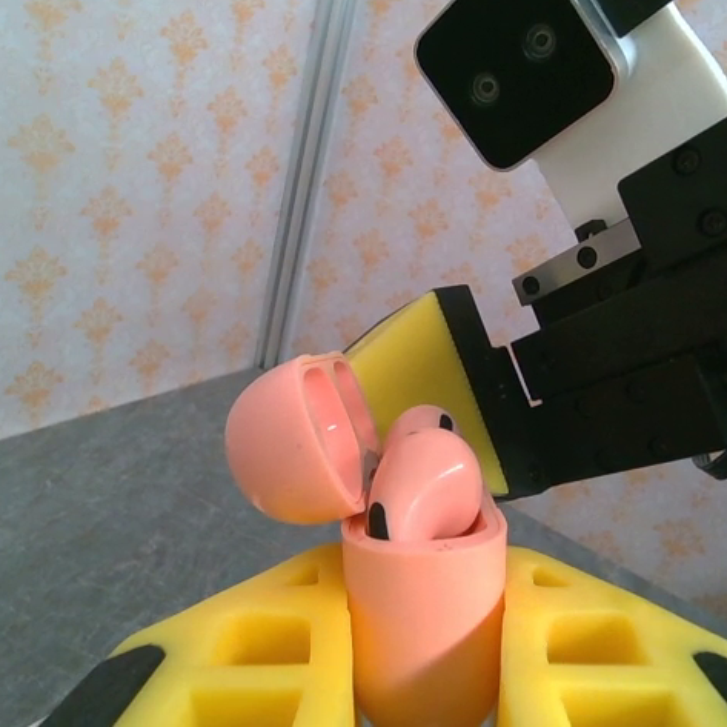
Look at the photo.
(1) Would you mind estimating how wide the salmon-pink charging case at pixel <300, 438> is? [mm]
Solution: 20 mm, roughly.
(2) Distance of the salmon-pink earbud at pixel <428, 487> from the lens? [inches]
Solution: The salmon-pink earbud at pixel <428, 487> sits about 3 in away.
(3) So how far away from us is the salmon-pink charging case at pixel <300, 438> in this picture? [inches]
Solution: Roughly 3 in from the viewpoint.
